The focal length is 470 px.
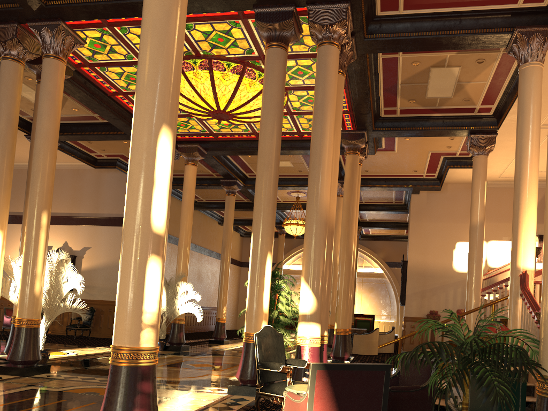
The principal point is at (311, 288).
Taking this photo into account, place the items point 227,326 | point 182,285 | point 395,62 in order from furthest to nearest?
1. point 227,326
2. point 182,285
3. point 395,62

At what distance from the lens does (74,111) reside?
12.2 m

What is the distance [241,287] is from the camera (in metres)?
29.9

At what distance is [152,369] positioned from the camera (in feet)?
12.2

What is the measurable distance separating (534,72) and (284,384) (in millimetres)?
6204

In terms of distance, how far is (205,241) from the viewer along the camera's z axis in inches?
948

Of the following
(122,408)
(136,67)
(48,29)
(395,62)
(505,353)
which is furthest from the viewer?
(136,67)

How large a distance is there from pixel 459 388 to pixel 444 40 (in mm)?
6091

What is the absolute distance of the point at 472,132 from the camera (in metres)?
11.4

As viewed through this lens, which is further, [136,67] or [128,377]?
[136,67]

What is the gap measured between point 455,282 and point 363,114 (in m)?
8.33

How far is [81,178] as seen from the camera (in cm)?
1709

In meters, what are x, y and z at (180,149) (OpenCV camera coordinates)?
(-3.80, -4.00, 13.34)

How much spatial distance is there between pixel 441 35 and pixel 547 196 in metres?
5.58

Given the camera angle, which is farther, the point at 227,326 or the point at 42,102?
the point at 227,326

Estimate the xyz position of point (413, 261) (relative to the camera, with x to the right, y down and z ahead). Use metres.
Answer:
(3.79, -1.00, 17.20)

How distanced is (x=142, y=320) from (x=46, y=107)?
6.22 m

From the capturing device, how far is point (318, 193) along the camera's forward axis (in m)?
6.92

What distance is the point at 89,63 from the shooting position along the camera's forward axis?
379 inches

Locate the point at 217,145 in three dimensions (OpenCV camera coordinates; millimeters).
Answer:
(-2817, -4214, 13701)

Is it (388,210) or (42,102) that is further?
(388,210)

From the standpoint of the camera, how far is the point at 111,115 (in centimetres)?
1156

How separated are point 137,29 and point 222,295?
955cm
